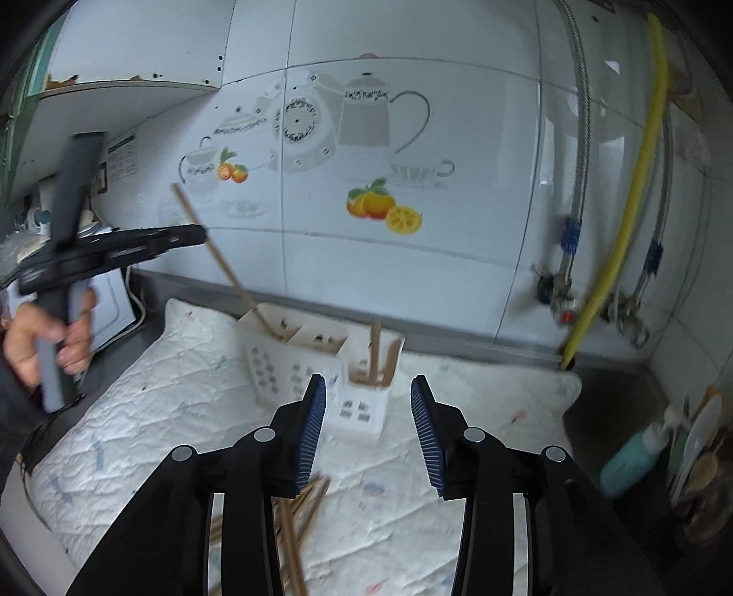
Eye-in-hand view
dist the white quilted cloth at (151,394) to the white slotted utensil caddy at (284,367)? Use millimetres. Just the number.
284
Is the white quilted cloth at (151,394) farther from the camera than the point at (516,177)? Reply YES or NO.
YES
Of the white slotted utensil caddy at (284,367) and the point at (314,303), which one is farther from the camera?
point at (314,303)
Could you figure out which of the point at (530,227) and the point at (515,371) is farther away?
point at (515,371)
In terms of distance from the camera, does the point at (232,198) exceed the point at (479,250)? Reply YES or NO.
YES
